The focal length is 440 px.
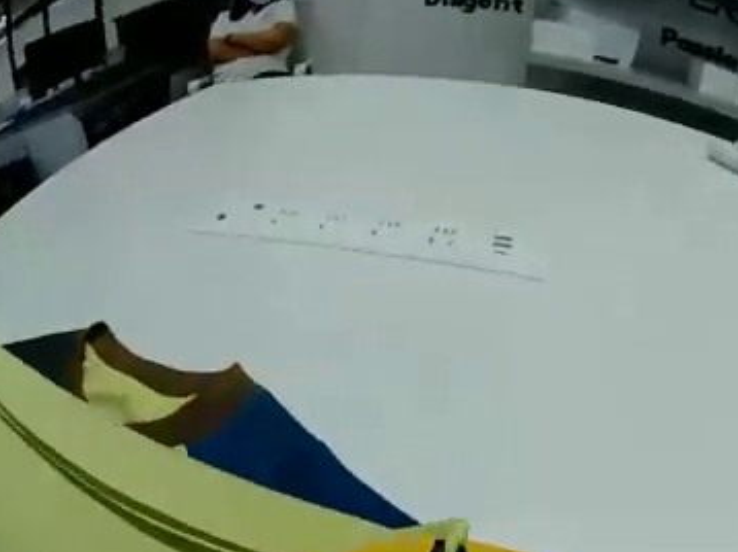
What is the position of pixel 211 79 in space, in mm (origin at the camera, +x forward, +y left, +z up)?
(1858, 783, 960)

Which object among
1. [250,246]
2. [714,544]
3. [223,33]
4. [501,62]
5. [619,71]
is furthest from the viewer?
[501,62]

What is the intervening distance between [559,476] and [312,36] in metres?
2.341

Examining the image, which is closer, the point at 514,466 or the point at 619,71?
the point at 514,466

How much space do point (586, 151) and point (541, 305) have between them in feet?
1.042

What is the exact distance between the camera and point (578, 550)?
12.6 cm

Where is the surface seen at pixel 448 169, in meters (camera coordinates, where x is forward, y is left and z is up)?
(0.404, -0.073, 0.103)

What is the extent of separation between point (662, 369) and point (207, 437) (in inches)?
9.31

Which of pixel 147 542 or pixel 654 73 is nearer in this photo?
pixel 147 542

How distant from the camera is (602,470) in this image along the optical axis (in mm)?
153

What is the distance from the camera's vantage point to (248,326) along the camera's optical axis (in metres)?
0.244

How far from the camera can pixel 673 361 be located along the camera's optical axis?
0.198 metres

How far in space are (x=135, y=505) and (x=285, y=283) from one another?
16.3 cm

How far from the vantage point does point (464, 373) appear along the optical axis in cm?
20.5

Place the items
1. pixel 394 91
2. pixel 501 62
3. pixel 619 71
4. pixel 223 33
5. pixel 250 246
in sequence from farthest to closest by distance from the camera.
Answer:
pixel 501 62 → pixel 223 33 → pixel 619 71 → pixel 394 91 → pixel 250 246

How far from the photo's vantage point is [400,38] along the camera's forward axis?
87.67 inches

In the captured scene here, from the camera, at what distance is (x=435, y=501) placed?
0.152 metres

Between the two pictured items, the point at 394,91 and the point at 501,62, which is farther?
the point at 501,62

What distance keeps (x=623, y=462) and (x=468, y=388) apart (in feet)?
0.268

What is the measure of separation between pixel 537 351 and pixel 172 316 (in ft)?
0.719

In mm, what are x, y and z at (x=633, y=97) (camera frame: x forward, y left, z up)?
(1887, -1353, 1024)

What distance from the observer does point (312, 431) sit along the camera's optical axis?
0.184 metres

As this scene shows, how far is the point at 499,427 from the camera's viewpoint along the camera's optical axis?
0.178 meters
